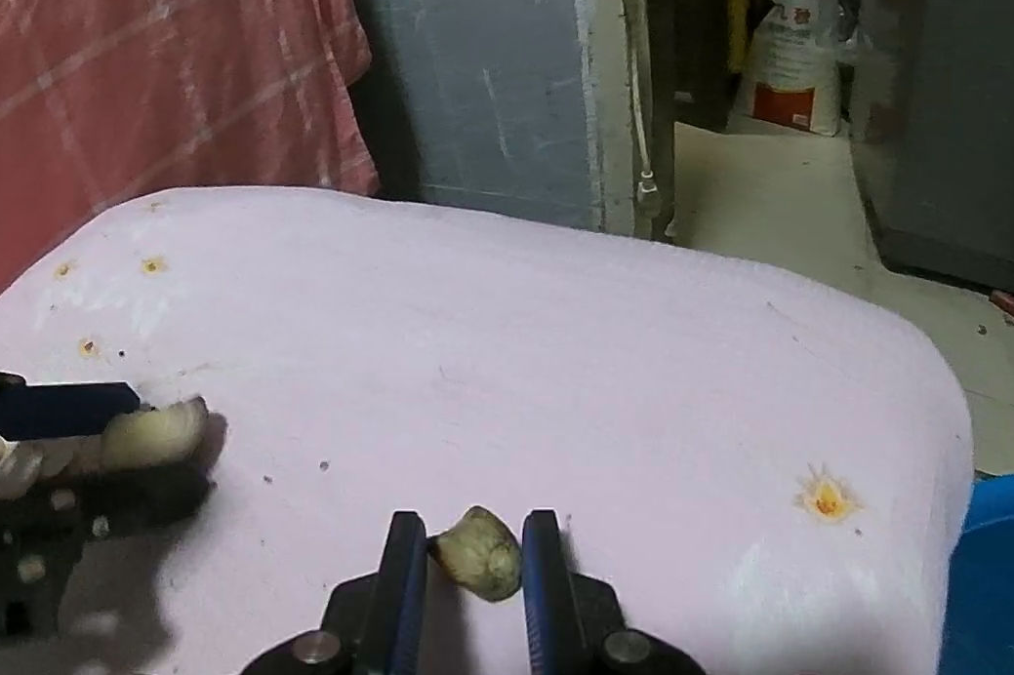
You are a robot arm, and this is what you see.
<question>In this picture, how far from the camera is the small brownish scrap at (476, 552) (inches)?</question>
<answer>Approximately 4.7 inches</answer>
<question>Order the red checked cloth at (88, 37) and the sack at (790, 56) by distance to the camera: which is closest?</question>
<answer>The red checked cloth</answer>
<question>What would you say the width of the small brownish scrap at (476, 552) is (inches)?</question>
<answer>Approximately 0.6 inches</answer>
